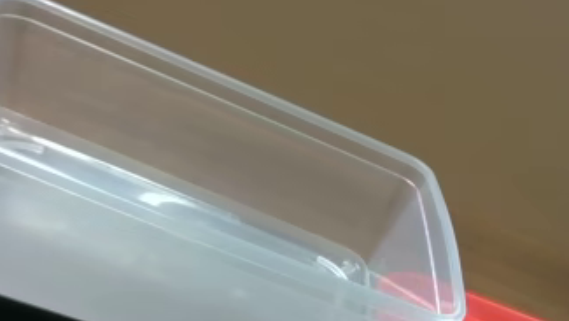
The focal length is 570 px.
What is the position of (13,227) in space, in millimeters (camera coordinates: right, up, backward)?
(-128, -32, -278)

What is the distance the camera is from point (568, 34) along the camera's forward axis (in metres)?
0.546

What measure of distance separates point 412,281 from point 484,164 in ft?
1.070

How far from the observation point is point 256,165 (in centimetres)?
42.7

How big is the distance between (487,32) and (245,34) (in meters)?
0.239

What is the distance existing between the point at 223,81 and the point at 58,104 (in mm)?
123

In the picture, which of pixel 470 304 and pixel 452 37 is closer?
pixel 470 304

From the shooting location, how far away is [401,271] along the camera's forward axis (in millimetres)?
354

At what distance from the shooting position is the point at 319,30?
576 mm

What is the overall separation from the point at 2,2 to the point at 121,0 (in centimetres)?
20.8

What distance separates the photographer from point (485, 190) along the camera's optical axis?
62.6 cm

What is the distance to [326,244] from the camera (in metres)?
0.445

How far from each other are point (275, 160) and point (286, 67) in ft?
0.648

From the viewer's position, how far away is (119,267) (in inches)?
10.52

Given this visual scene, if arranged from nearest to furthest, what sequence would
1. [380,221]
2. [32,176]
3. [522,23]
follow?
1. [32,176]
2. [380,221]
3. [522,23]

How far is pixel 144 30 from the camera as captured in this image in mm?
598

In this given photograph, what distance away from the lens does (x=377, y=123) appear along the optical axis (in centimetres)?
60.9

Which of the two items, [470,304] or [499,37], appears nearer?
[470,304]

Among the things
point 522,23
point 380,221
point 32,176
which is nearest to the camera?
point 32,176

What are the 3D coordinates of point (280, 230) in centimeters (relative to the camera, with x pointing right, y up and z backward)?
(-0.2, -5.5, -44.5)

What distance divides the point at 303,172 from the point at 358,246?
0.245 feet

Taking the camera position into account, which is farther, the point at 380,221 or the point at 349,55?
the point at 349,55

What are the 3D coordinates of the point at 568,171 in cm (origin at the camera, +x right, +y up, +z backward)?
(31.4, -1.1, -60.4)
